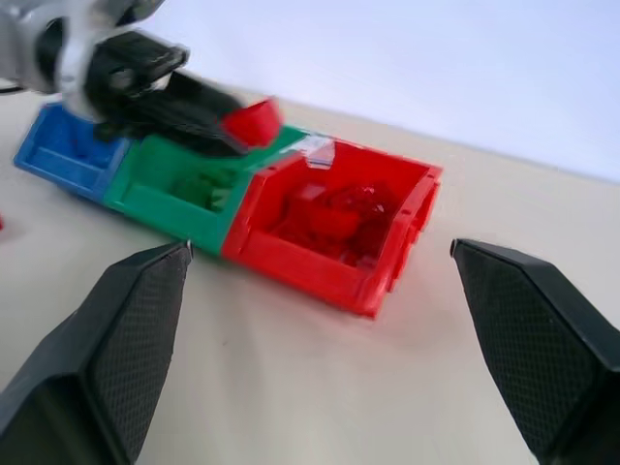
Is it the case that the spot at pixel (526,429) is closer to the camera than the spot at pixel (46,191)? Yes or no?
yes
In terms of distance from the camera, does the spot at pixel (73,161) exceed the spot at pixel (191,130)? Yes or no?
yes
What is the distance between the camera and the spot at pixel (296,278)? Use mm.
273 millimetres
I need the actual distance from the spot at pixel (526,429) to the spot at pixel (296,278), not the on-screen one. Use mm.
208 millimetres
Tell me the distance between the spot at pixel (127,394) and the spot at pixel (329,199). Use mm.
287 millimetres
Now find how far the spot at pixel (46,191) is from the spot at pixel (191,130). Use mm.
239 millimetres
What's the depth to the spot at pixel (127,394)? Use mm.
65 millimetres
